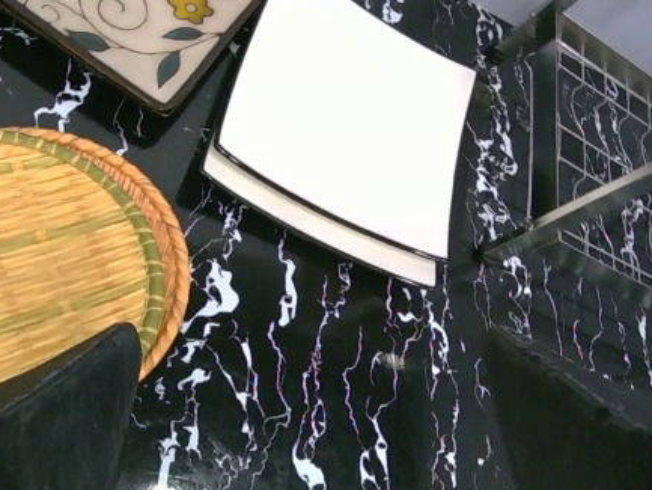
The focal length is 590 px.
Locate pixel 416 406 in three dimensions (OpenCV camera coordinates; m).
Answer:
(0.072, 0.129, 0.466)

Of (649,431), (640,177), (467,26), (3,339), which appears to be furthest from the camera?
(467,26)

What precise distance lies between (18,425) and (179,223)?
0.342 m

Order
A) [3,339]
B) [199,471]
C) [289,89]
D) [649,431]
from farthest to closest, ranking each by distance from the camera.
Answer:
[289,89]
[199,471]
[3,339]
[649,431]

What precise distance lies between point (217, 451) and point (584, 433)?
0.324 metres

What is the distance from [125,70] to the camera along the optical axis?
40.6cm

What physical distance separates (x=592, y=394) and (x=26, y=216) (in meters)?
0.339

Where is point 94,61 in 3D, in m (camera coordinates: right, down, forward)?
(-0.156, -0.124, 0.396)

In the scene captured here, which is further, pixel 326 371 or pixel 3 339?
pixel 326 371

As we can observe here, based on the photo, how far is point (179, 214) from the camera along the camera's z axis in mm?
422

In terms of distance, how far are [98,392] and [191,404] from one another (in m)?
0.278

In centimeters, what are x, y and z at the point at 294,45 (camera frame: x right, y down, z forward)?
(-2.6, -16.3, 48.5)

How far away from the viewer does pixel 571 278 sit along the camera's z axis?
0.612 meters

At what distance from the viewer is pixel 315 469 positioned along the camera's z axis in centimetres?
40.8

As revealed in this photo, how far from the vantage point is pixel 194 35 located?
0.447 meters

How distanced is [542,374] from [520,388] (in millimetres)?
13

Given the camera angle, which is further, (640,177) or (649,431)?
(640,177)

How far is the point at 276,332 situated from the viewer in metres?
0.428

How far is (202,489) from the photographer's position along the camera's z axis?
1.203 feet

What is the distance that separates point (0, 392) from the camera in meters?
0.094

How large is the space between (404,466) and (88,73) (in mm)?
373

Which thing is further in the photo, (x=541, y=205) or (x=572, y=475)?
(x=541, y=205)

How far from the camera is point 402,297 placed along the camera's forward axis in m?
0.495
